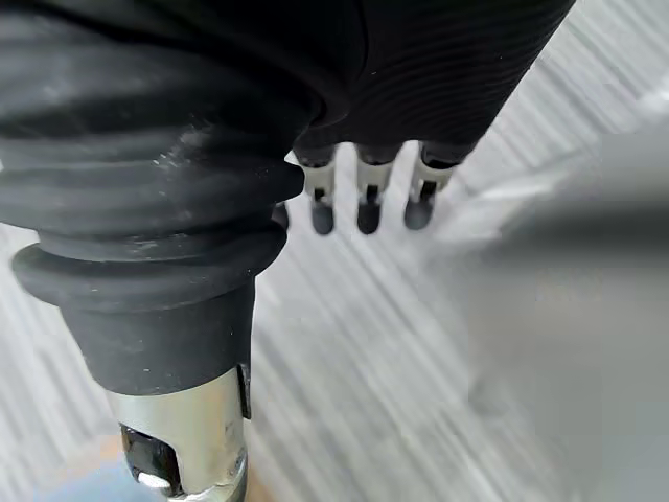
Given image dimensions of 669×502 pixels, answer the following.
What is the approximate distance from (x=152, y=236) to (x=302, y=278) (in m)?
0.57

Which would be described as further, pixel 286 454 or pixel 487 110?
pixel 286 454

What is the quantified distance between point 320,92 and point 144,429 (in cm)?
7.8

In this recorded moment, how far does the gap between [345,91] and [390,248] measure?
523 millimetres

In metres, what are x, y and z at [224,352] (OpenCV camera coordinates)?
(-0.020, 0.017, 0.062)

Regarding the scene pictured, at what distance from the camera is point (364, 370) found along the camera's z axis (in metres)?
0.58

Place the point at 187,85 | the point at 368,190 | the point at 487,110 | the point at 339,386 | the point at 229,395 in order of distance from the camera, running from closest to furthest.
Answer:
the point at 187,85 → the point at 229,395 → the point at 487,110 → the point at 368,190 → the point at 339,386

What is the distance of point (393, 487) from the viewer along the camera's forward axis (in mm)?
579

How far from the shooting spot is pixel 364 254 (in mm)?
592

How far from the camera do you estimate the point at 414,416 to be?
56.4 cm

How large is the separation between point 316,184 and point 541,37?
98 millimetres

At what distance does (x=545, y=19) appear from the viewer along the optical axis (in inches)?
3.01

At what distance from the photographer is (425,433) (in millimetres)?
562

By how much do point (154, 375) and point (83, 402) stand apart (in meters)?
1.03

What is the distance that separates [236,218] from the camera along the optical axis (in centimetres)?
5.4

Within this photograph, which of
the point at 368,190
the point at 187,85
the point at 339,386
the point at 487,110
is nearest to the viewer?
the point at 187,85

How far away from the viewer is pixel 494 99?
4.02 inches

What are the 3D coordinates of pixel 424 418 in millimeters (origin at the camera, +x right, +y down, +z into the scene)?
(177, 274, 561)

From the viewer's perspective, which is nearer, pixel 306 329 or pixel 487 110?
pixel 487 110

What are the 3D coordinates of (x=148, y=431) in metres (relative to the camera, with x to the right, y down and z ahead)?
(-0.036, 0.034, 0.064)

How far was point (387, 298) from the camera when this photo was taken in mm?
582

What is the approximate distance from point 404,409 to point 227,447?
56.6 cm

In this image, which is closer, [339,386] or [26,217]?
[26,217]
